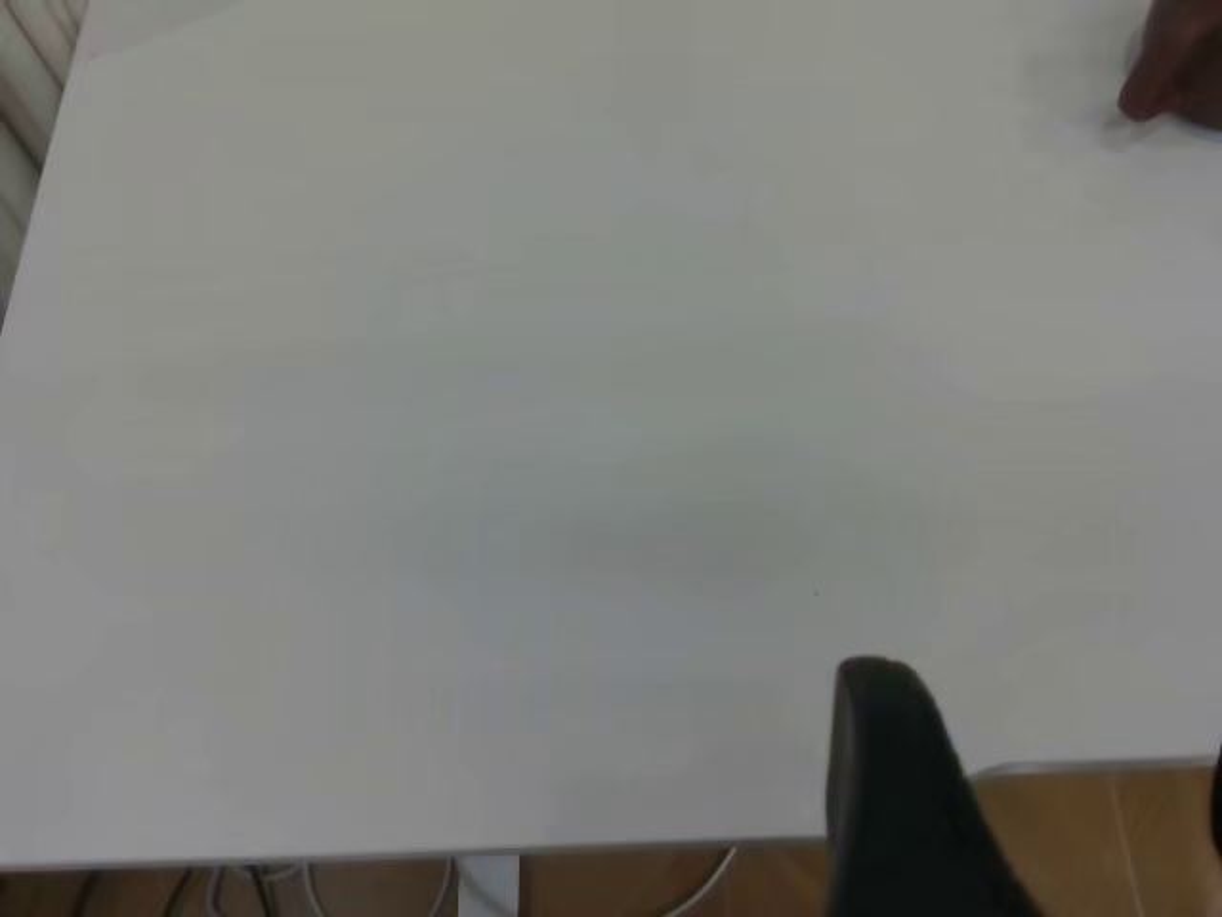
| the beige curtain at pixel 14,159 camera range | 65 cm. |
